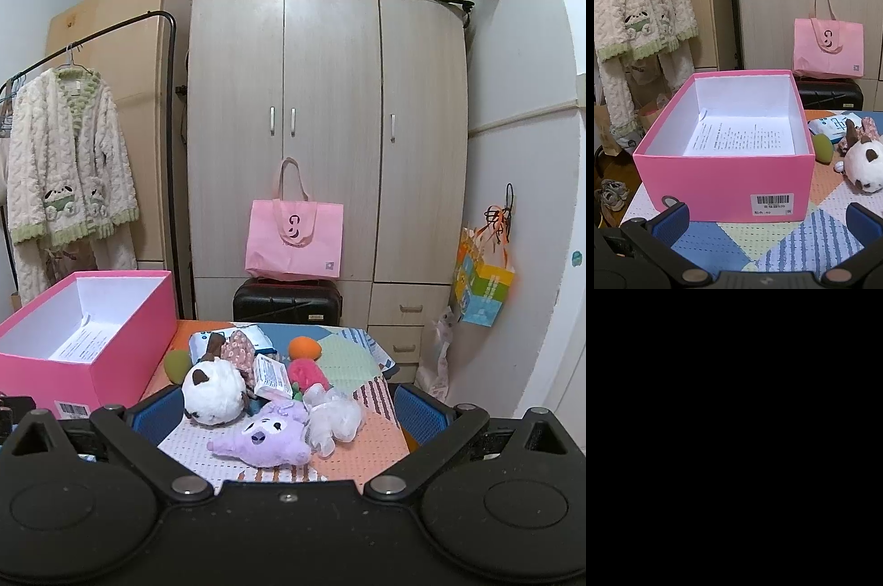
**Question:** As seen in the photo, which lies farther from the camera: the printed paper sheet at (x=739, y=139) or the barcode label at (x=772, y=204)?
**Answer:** The printed paper sheet.

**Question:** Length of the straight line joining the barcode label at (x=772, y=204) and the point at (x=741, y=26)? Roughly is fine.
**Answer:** 101 cm.

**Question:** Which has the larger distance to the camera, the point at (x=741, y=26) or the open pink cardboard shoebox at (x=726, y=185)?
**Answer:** The point at (x=741, y=26).

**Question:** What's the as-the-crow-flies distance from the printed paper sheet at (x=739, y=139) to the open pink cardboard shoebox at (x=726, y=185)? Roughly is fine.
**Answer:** 21 cm.

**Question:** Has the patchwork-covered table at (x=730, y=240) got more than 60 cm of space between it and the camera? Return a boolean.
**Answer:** False

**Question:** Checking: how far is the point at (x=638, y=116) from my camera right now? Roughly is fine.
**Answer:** 118 cm.

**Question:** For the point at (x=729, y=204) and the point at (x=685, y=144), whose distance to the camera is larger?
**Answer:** The point at (x=685, y=144).

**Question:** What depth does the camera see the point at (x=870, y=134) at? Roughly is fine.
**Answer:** 35 cm.

